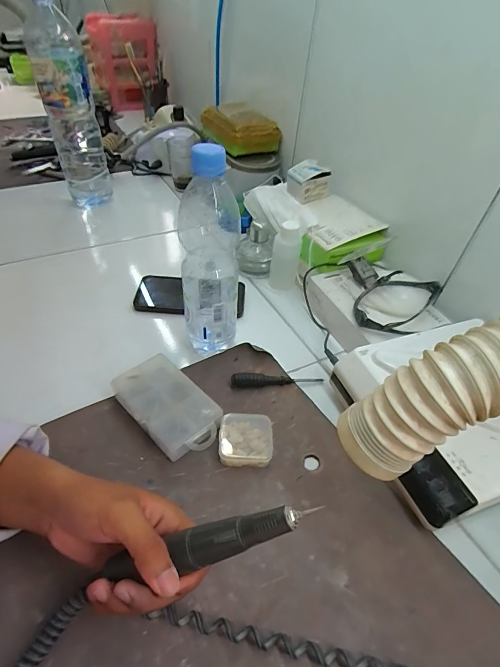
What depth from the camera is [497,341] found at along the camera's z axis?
0.752 ft

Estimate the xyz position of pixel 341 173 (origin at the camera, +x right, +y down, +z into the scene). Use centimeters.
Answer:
(16.6, -28.6, 70.4)

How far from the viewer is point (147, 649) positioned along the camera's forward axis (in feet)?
0.807

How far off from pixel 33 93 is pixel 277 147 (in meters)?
1.078

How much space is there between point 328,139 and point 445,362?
0.586 metres

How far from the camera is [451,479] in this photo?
1.001ft

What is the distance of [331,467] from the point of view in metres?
0.373

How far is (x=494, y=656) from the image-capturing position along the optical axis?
0.855ft

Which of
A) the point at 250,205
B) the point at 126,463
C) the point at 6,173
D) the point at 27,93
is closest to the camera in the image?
the point at 126,463

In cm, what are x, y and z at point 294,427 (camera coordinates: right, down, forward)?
(5.1, 11.1, 40.4)

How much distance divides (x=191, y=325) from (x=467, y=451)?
32.6 cm

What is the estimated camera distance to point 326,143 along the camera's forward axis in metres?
0.700

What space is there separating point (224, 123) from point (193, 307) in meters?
0.541

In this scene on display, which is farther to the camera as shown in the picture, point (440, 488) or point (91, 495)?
point (440, 488)

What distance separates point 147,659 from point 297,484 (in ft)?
0.630

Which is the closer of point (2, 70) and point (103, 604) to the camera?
point (103, 604)

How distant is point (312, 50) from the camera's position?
63.1cm

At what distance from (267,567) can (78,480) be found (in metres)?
0.179

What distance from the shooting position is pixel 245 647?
251 millimetres

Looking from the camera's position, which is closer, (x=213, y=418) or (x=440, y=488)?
(x=440, y=488)

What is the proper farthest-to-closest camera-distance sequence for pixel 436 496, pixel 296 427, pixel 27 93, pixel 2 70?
pixel 2 70 > pixel 27 93 > pixel 296 427 > pixel 436 496

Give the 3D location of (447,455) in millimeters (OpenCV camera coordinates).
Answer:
(179, 113, 321)

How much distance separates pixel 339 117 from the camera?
0.674m
